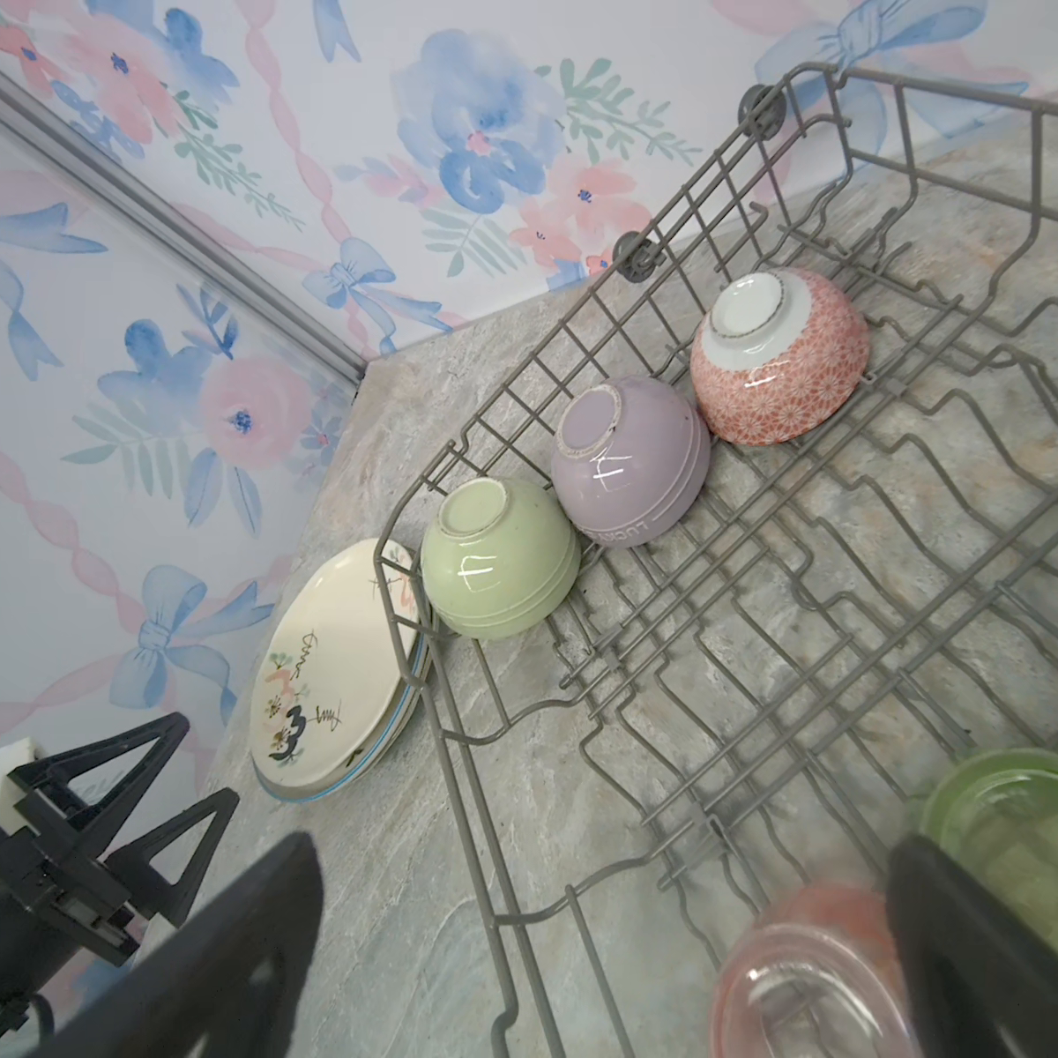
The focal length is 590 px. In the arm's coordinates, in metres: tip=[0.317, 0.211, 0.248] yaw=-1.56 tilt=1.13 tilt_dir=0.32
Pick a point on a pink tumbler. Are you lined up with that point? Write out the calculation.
Pink tumbler: pixel (802, 971)
Spot straight below the gripper: (884, 905)
Offset right in the picture ≈ -0.012 m
Offset up in the picture ≈ -0.019 m
Picture right, in the arm's axes = (cos(yaw), sin(yaw)) = (cos(-1.56), sin(-1.56)) = (0.011, -1.000)
Picture up, in the arm's axes = (-sin(yaw), cos(yaw)) = (1.000, 0.011)
Move = offset right * picture right + offset up * picture up = -0.012 * (0.011, -1.000) + (-0.019) * (1.000, 0.011) = (-0.019, 0.012) m
Goal = tip + move = (0.317, 0.211) + (-0.019, 0.012) = (0.298, 0.223) m
Distance to move = sqrt((-0.019)^2 + 0.012^2) = 0.022 m
Lined up (within 0.02 m)? 0.022 >= 0.02, so no
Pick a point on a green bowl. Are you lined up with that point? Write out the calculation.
Green bowl: pixel (496, 559)
Spot straight below the gripper: (884, 905)
Offset right in the picture ≈ -0.173 m
Offset up in the picture ≈ 0.181 m
Picture right, in the arm's axes = (cos(yaw), sin(yaw)) = (cos(-1.56), sin(-1.56)) = (0.011, -1.000)
Picture up, in the arm's axes = (-sin(yaw), cos(yaw)) = (1.000, 0.011)
Move = offset right * picture right + offset up * picture up = -0.173 * (0.011, -1.000) + 0.181 * (1.000, 0.011) = (0.179, 0.175) m
Goal = tip + move = (0.317, 0.211) + (0.179, 0.175) = (0.496, 0.386) m
Distance to move = sqrt(0.179^2 + 0.175^2) = 0.250 m
Lined up (within 0.02 m)? 0.250 >= 0.02, so no
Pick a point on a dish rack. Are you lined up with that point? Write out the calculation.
Dish rack: pixel (811, 550)
Spot straight below the gripper: (884, 905)
Offset right in the picture ≈ 0.002 m
Offset up in the picture ≈ 0.167 m
Picture right, in the arm's axes = (cos(yaw), sin(yaw)) = (cos(-1.56), sin(-1.56)) = (0.011, -1.000)
Picture up, in the arm's axes = (-sin(yaw), cos(yaw)) = (1.000, 0.011)
Move = offset right * picture right + offset up * picture up = 0.002 * (0.011, -1.000) + 0.167 * (1.000, 0.011) = (0.167, 0.000) m
Goal = tip + move = (0.317, 0.211) + (0.167, 0.000) = (0.484, 0.211) m
Distance to move = sqrt(0.167^2 + 0.000^2) = 0.167 m
Lined up (within 0.02 m)? 0.167 >= 0.02, so no
